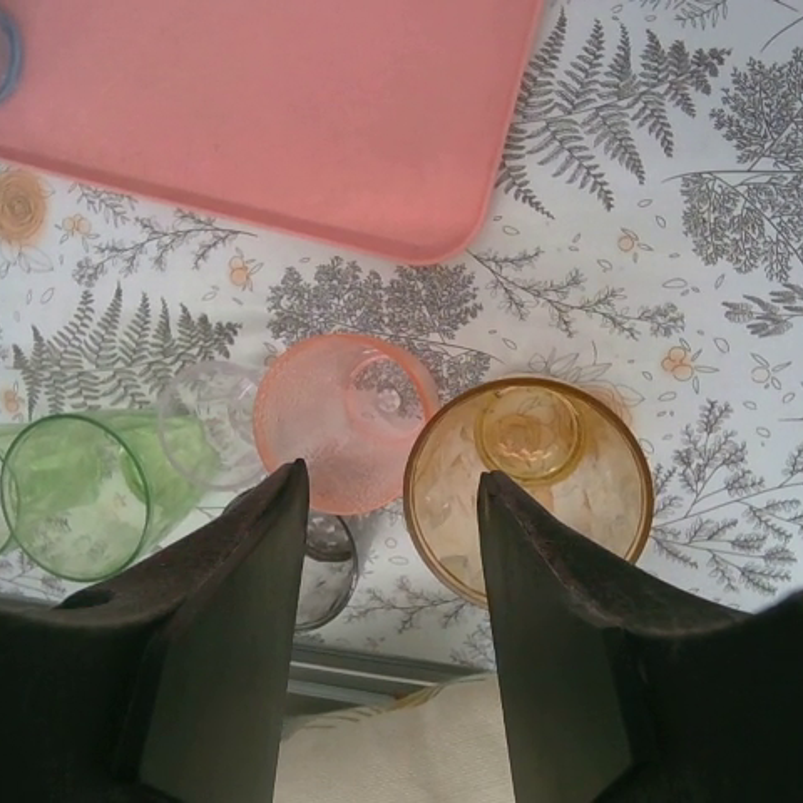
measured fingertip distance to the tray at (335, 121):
10 inches
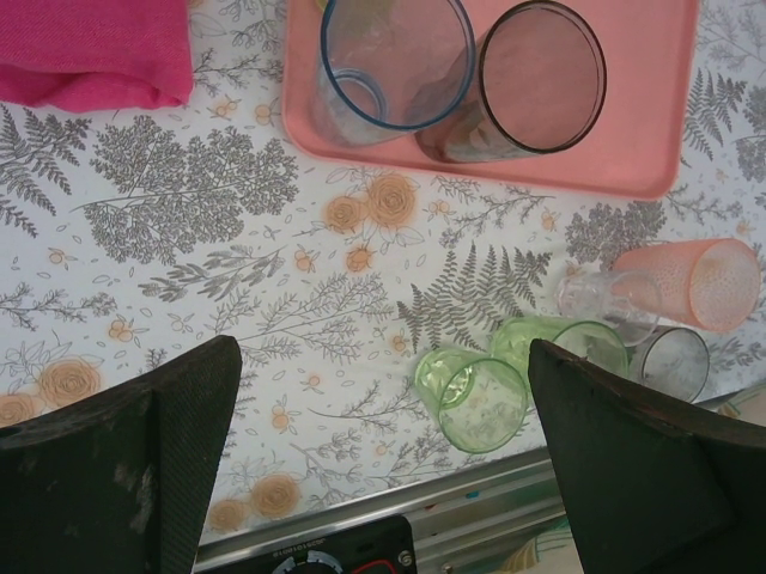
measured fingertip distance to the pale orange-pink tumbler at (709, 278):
13 inches
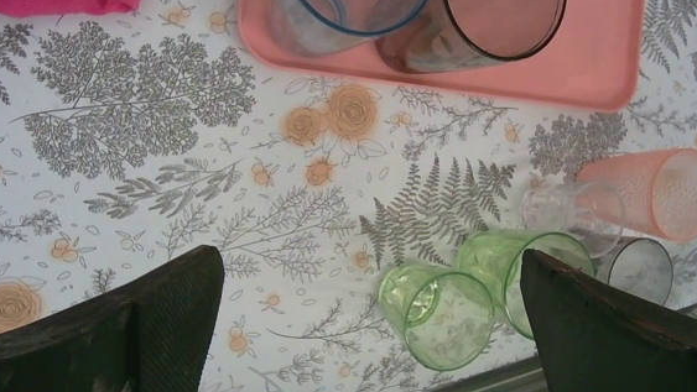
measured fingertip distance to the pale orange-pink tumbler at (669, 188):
13 inches
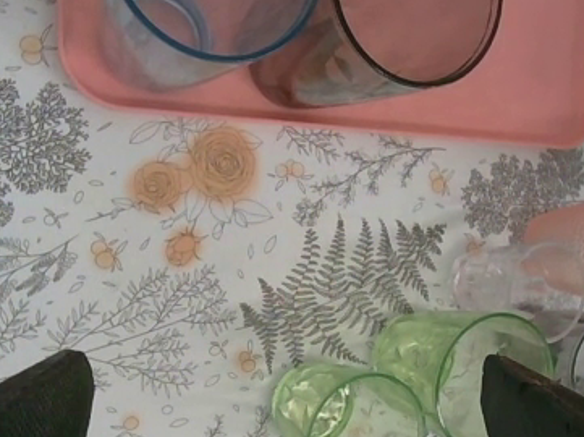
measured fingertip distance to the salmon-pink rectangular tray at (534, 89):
15 inches
